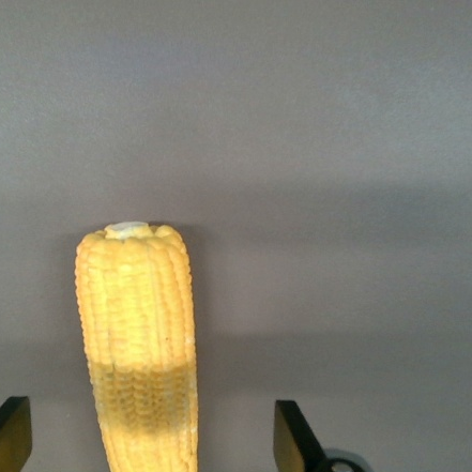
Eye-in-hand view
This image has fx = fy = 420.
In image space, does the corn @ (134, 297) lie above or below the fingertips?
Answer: above
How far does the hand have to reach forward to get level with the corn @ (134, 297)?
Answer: 0.9 cm
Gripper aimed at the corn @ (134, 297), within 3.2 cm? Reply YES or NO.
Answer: NO
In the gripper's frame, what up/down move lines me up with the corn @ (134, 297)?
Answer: up 4.3 cm
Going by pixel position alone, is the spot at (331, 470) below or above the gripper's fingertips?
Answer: below
